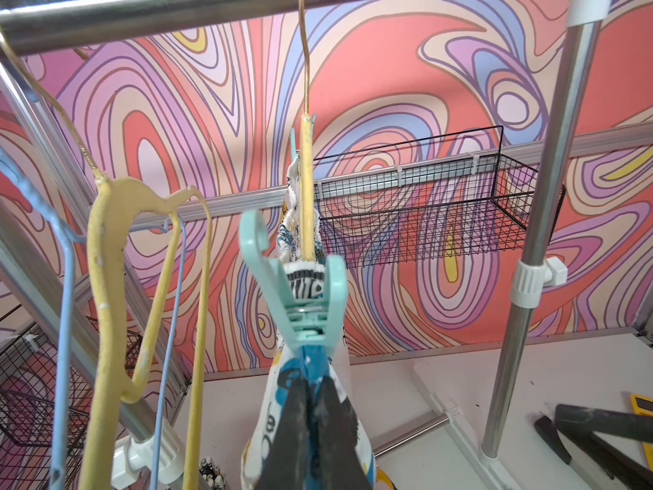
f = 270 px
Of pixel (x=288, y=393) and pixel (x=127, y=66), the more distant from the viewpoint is pixel (x=127, y=66).
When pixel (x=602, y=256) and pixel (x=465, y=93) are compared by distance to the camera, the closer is pixel (x=465, y=93).
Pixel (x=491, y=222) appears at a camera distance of 608 mm.
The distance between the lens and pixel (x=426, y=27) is 457 mm.
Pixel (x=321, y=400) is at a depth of 80 mm.
